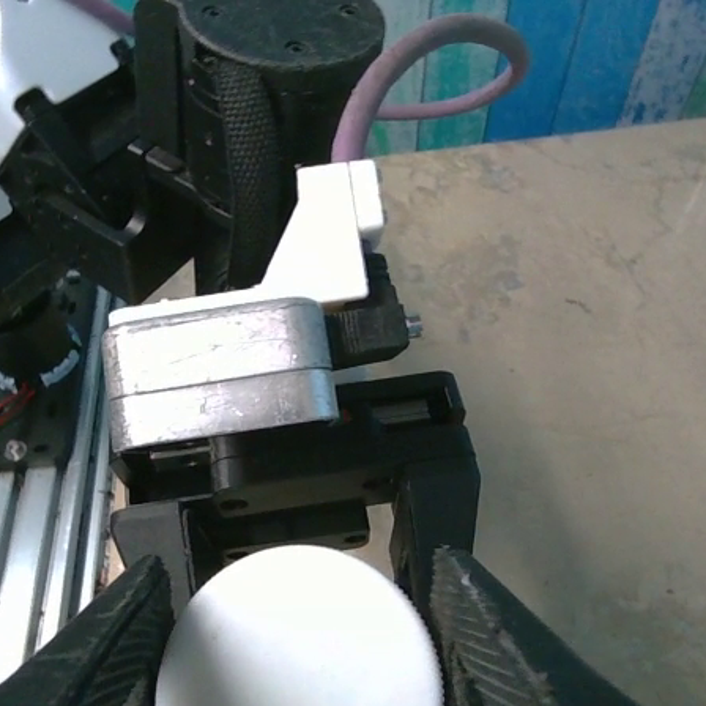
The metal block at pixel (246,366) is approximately 22 mm in width.
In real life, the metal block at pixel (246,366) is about 40 mm long.
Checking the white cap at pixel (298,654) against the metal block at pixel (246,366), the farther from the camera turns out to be the metal block.
